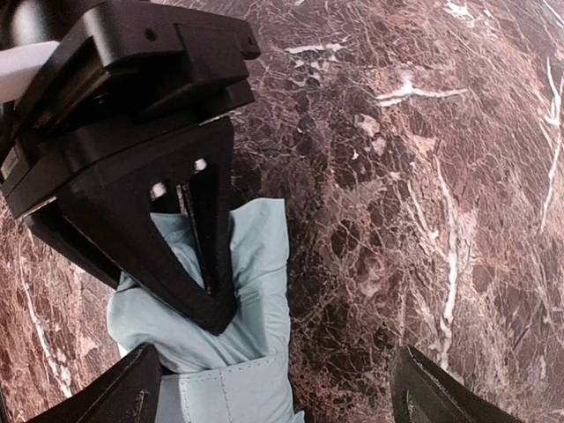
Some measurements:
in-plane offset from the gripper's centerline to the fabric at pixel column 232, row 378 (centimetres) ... left: 1.5, down: 0.4
